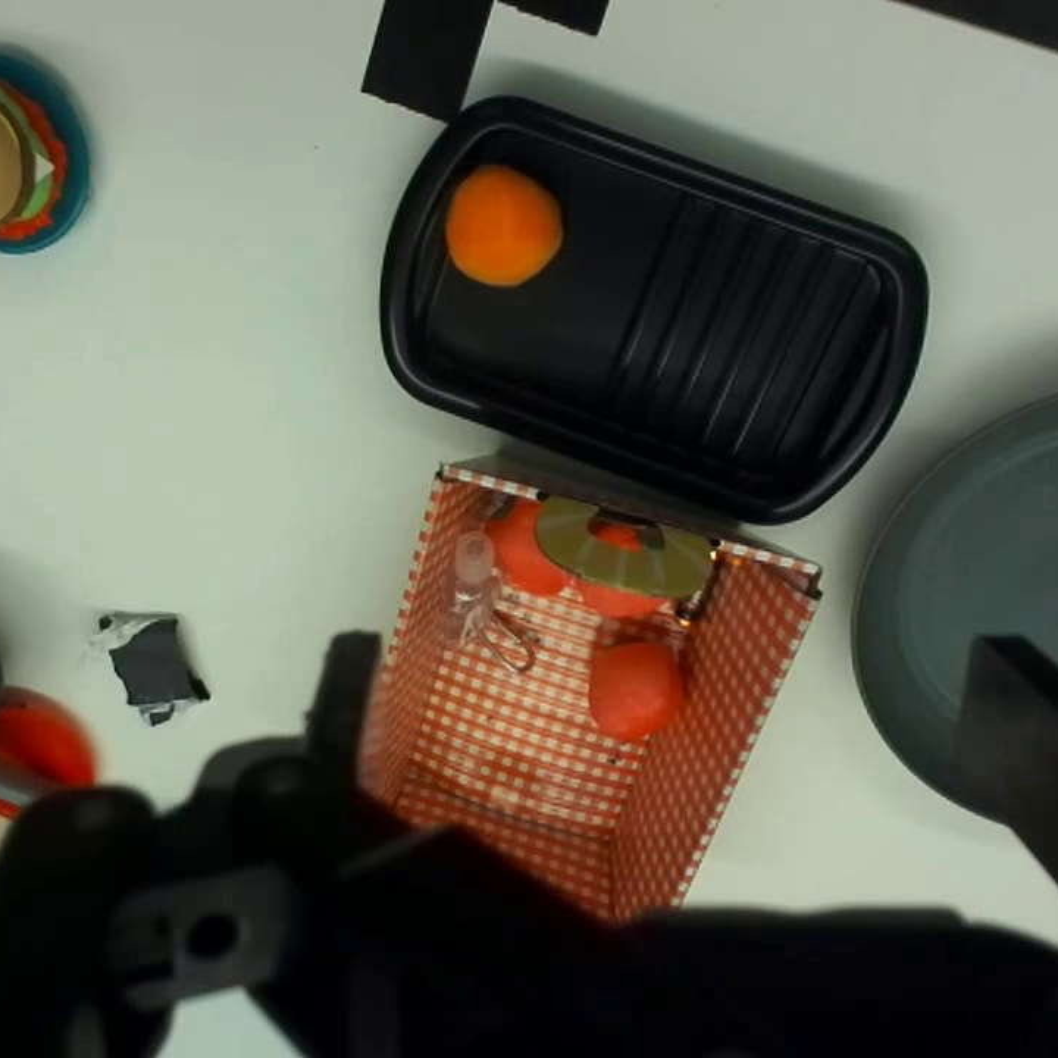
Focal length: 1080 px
Am I right that the plain orange is wider than 3 centimeters? Return a boolean.
Answer: True
how far apart the dark tray seen at (735, 337) and the plain orange seen at (503, 225)
[cm] Roughly is fine.
Answer: About 13 centimeters.
